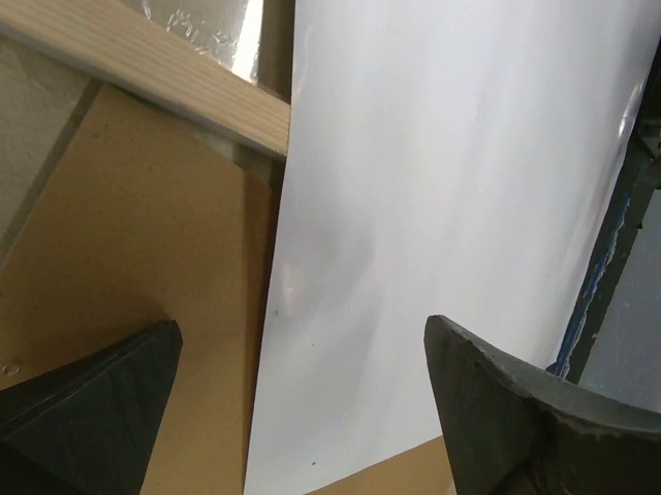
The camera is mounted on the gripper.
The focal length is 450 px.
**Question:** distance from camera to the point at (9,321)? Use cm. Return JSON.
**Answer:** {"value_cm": 11.9}

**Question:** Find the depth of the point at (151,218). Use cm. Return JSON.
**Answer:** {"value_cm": 13.6}

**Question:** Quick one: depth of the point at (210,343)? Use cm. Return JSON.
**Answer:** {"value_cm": 16.1}

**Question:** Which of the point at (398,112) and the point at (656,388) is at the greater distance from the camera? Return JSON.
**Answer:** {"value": "point at (656,388)"}

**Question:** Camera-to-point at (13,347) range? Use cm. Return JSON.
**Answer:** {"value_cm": 12.1}

